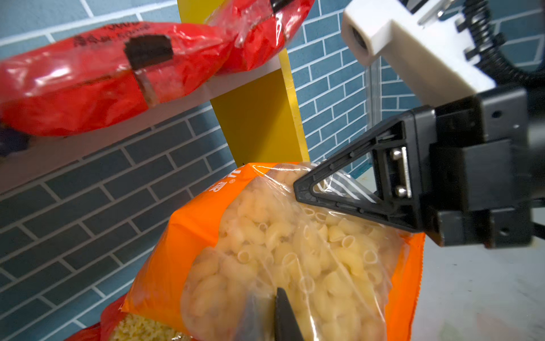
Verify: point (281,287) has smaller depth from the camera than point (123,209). Yes
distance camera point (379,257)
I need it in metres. That's 0.114 m.
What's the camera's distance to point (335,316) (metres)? Roughly 0.096 m.
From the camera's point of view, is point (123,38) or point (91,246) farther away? The farther one is point (91,246).
